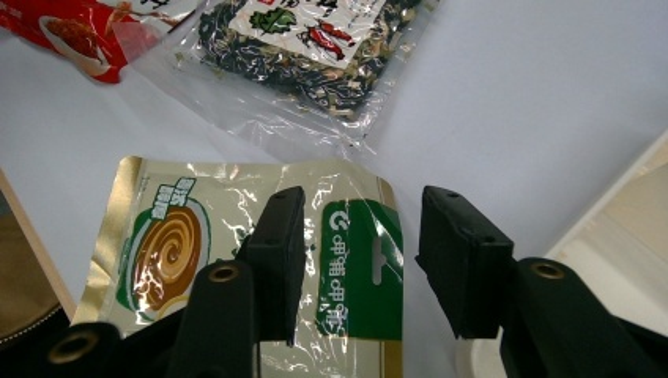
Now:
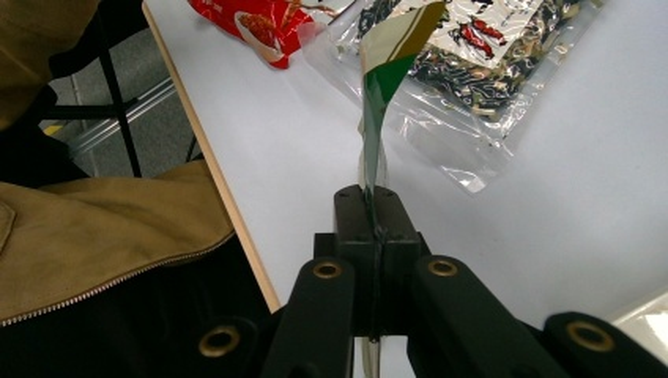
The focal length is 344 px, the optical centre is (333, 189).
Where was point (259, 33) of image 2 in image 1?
[73, 41]
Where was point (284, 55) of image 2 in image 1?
[111, 67]
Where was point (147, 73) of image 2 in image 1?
out of view
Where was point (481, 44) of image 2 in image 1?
[330, 46]
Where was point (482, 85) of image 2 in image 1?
[337, 85]
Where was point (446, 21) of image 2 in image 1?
[293, 24]
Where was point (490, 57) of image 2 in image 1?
[341, 58]
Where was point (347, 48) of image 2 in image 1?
[188, 55]
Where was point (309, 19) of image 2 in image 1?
[142, 27]
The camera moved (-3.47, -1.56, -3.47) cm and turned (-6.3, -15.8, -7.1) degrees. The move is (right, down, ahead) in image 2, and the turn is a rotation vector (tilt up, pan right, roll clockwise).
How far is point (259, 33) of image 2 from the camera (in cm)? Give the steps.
In image 1: (73, 41)
Lens distortion: small
With the camera's turn undone = (73, 41) rotated by (6.3, 15.8, 7.1) degrees = (209, -4)
Disparity in x = 209 - 259 = -50 px
Pixels from centre = 209 - 333 = -124 px
Depth = (focal length · move right - pixels from centre · move ahead) / disparity = (344 · (-3.47) - (-124) · (-3.47)) / (-50) = (-1193.68 - 430.28) / (-50) = -1623.96 / (-50) = 32.5 cm
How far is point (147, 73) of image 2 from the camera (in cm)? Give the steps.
In image 1: out of view, so can't triangulate
Depth ≈ 137.5 cm
